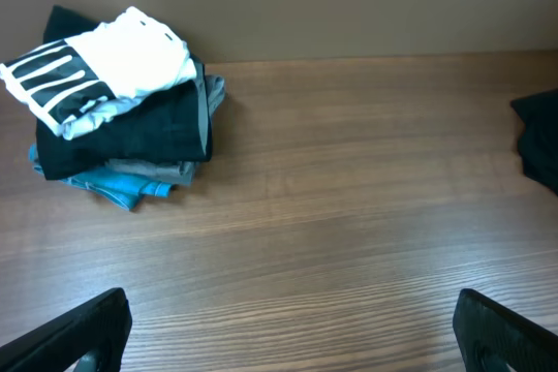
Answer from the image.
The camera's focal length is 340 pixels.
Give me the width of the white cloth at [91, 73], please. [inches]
5.2
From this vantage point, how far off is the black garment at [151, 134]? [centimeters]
47.7
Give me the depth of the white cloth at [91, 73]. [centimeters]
45.7
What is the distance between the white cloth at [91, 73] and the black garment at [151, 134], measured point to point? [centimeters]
11.2
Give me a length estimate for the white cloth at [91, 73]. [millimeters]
219
